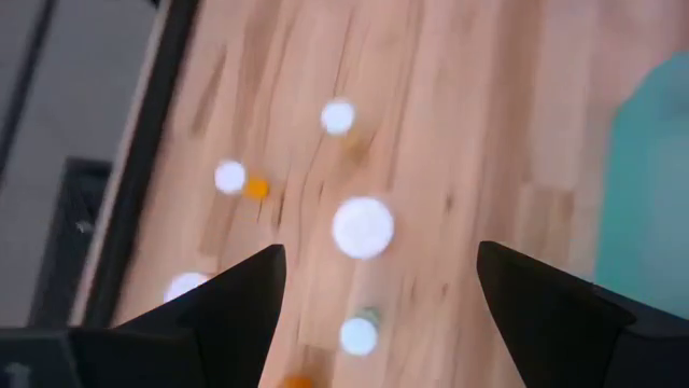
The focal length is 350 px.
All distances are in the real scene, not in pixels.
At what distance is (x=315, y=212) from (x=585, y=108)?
25.5cm

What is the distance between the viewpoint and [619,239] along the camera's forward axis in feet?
0.925

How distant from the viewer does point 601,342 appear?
60 mm

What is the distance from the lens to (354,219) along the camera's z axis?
0.250 metres

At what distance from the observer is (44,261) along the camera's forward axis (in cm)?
63.4

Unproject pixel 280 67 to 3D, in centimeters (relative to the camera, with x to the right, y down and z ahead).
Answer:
(-6.8, -13.1, 35.2)

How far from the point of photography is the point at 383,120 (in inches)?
12.90

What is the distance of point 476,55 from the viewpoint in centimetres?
32.4

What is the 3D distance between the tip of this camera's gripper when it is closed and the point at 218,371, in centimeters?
5.8

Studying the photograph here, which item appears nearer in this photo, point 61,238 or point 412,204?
point 412,204

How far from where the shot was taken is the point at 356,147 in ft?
1.074

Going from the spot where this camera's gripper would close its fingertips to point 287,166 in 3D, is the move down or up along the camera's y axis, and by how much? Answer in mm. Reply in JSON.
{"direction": "up", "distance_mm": 48}

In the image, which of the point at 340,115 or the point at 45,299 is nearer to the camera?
the point at 340,115

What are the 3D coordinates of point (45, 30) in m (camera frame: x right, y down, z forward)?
(-1.278, -0.704, 1.461)

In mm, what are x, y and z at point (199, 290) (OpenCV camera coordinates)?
(-31, 20, 74)

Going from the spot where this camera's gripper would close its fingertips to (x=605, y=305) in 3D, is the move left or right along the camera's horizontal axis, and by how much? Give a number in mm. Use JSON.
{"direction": "right", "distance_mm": 38}

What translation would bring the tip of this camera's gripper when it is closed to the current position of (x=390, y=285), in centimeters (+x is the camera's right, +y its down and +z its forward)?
(2.7, 5.7, 19.4)

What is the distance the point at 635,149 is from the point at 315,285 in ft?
0.974

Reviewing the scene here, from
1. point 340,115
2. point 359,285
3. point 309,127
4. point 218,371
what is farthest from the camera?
point 309,127

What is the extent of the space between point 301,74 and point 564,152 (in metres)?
0.252

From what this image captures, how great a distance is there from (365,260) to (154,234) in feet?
0.696

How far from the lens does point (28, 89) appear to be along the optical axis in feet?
4.677

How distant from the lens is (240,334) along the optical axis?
0.074 m

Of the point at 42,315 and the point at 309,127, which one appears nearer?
the point at 309,127

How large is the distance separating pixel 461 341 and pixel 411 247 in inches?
3.41

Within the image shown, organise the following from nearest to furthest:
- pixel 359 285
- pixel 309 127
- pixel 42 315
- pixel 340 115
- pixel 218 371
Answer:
1. pixel 218 371
2. pixel 340 115
3. pixel 359 285
4. pixel 309 127
5. pixel 42 315

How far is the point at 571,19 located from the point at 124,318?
508 mm
